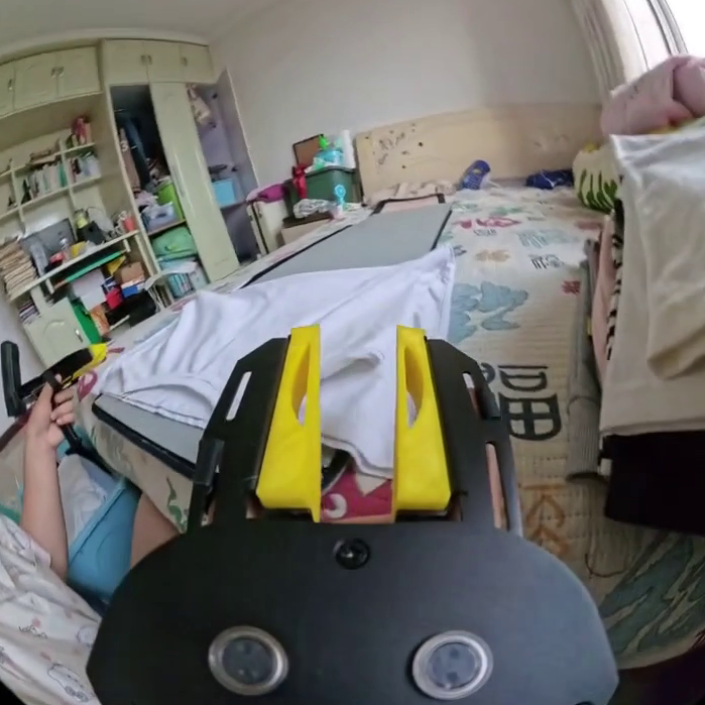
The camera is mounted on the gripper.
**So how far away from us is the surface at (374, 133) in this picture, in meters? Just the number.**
2.397

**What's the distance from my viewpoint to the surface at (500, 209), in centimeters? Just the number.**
116.0

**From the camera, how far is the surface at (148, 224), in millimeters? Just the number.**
2411

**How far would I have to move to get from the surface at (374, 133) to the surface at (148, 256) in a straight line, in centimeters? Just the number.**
269.1

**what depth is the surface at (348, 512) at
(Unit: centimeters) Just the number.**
24.4

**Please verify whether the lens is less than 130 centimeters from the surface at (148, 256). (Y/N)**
N.

